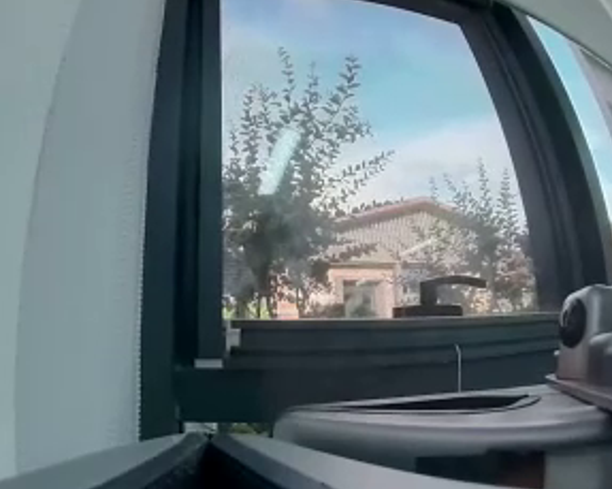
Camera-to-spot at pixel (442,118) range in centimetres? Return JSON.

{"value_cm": 61}

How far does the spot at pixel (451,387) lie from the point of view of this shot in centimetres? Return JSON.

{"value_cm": 41}

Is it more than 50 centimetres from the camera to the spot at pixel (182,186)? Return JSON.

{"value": false}

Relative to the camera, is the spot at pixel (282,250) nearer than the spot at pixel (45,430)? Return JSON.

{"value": false}

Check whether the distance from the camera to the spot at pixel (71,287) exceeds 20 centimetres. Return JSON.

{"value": false}

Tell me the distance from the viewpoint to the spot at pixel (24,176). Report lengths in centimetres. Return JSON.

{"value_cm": 9}

